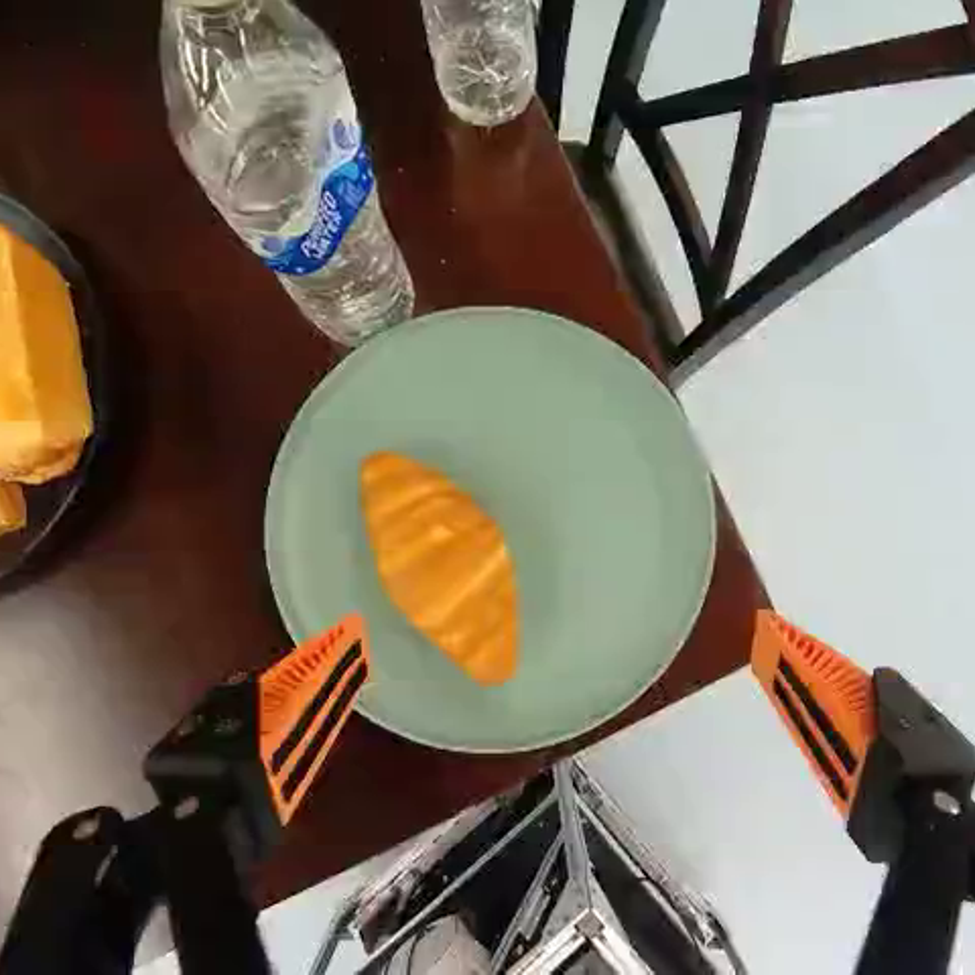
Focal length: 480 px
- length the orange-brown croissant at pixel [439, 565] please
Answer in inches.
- Approx. 5 inches
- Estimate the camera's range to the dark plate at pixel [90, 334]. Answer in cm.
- Approx. 28 centimetres
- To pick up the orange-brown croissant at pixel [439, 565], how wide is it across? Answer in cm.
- Approx. 7 centimetres
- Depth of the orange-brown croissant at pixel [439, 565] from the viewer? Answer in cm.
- Approx. 25 centimetres
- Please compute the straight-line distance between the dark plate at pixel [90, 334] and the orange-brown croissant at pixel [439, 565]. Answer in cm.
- Approx. 25 centimetres
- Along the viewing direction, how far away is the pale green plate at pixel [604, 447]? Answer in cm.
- Approx. 29 centimetres
